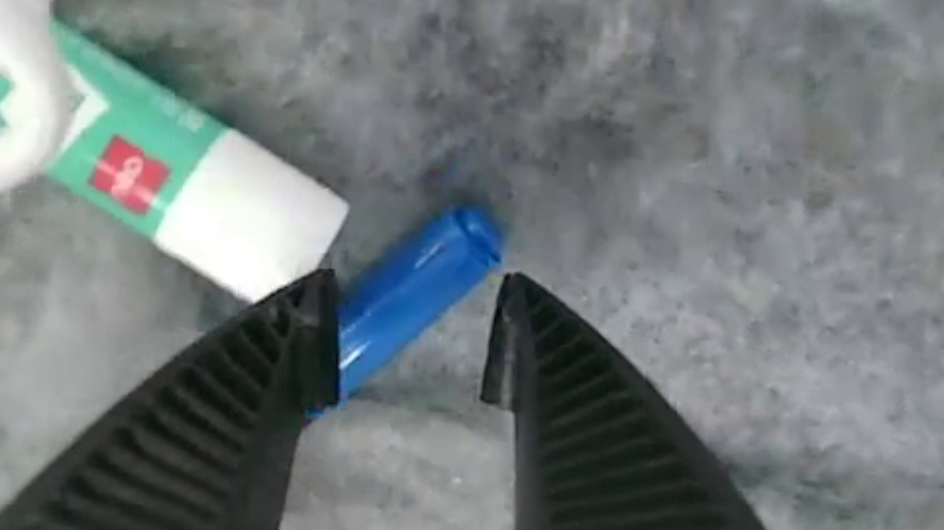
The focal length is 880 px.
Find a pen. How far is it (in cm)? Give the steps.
Position in the image: (426, 271)
Edges: (376, 265), (429, 325)
Span in pixels = sqrt((429 - 376)^2 + (325 - 265)^2) = 80 px
Real span ≈ 1.2 cm
Distance = focal length * real span / span in pixels = 880 * 1.2 / 80 = 13.2 cm
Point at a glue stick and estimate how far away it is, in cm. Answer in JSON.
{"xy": [171, 181], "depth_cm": 12.4}
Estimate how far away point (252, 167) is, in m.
0.126
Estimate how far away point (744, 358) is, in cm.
13.2
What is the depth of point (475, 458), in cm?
14.3
